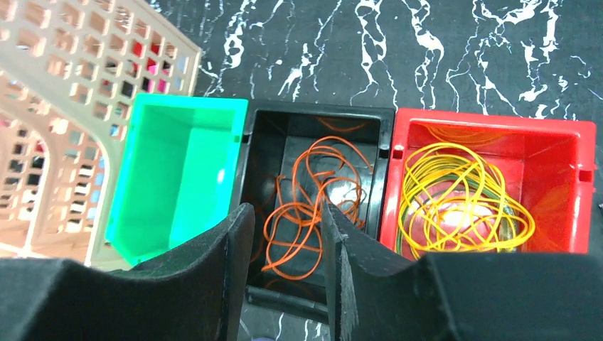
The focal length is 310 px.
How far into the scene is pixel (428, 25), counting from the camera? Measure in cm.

30.5 cm

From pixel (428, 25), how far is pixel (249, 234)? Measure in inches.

11.3 in

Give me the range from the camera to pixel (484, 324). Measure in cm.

2.9 cm

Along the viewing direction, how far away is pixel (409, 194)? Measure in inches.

10.2 in

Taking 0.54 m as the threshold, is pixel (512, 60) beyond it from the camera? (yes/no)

No

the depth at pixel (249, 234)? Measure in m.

0.135 m

